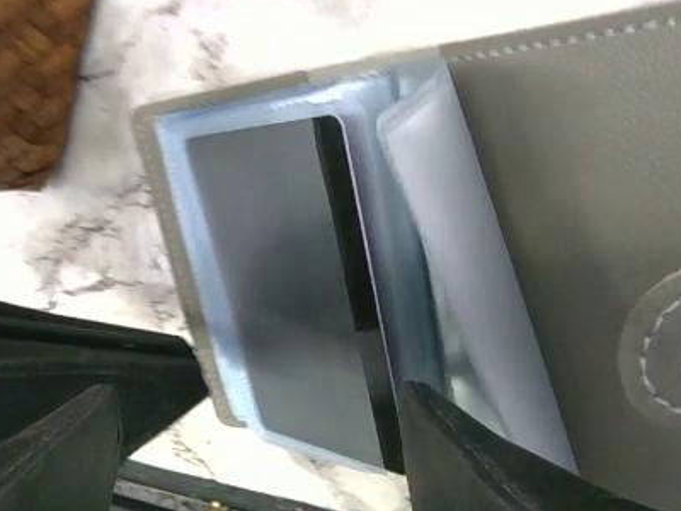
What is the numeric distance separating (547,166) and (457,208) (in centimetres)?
2.2

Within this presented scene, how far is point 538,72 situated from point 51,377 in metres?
0.124

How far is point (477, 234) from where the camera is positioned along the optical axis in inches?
5.45

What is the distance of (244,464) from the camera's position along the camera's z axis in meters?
0.229

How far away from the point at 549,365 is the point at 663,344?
30mm

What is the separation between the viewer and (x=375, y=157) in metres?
0.140

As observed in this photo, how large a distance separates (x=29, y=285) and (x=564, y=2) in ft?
0.735

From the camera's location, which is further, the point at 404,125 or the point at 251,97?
the point at 251,97

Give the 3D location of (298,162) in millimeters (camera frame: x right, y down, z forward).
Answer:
(-9, -20, 147)

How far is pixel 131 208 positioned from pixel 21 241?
0.240 feet

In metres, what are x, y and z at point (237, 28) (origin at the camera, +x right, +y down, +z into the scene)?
(-0.026, -0.057, 0.170)

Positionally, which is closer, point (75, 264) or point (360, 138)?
point (360, 138)

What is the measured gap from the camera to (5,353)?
14.0cm

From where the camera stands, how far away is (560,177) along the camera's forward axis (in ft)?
0.463

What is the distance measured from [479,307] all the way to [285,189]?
0.050 m

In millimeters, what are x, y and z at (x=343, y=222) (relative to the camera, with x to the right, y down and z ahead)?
(0, -7, 145)

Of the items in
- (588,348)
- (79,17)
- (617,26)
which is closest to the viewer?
(617,26)

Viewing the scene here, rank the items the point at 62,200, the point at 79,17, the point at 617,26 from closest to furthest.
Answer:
the point at 617,26 < the point at 79,17 < the point at 62,200

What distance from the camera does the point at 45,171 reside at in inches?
8.57

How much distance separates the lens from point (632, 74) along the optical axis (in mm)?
128

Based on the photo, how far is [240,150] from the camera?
158 mm

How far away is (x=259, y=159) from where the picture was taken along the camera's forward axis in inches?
6.09

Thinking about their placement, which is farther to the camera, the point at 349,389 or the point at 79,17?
the point at 79,17
